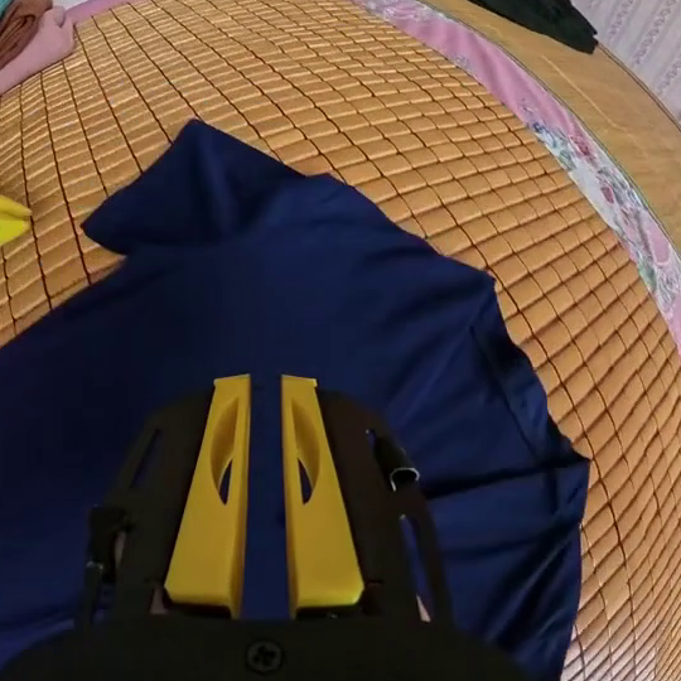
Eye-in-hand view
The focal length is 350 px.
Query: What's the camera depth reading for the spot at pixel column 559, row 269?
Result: 12.1 inches
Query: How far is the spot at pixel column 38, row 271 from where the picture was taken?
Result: 8.3 inches
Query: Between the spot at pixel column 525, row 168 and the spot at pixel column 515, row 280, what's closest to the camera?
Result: The spot at pixel column 515, row 280
